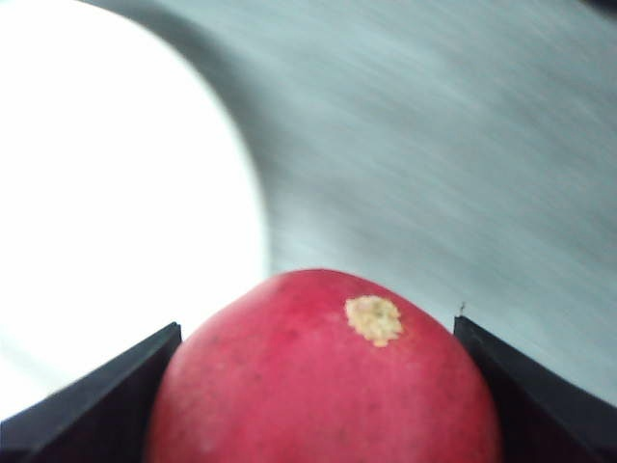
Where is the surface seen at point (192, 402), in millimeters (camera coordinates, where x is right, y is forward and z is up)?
(-21, 76, -30)

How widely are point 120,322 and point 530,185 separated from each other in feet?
0.70

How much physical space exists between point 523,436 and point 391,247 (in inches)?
5.01

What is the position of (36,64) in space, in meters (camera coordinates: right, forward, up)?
(-0.136, 0.212, 0.081)

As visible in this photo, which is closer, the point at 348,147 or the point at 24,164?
the point at 348,147

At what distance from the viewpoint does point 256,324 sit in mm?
82

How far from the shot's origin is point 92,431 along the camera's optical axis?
0.226 feet

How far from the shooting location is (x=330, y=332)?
0.261ft

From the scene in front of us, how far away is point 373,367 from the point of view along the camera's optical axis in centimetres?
7.4

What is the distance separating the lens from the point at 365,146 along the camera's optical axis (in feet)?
0.62

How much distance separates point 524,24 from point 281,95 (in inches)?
3.97

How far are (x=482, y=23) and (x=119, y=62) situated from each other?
0.16 meters

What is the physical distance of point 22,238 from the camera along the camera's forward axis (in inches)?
9.50

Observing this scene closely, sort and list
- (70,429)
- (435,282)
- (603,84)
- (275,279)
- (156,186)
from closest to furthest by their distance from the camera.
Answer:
1. (70,429)
2. (275,279)
3. (603,84)
4. (435,282)
5. (156,186)

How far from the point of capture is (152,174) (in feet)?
0.71

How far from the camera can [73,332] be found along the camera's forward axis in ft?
0.81

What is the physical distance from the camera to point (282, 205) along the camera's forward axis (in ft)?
0.68

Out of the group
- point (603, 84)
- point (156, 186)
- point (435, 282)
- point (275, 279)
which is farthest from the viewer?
point (156, 186)

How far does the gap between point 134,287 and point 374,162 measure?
14.2 cm

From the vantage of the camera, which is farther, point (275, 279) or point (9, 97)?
point (9, 97)

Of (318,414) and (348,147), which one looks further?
(348,147)

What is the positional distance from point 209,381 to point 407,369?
3.4 centimetres

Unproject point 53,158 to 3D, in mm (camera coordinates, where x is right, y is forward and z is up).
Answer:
(-138, 229, 37)
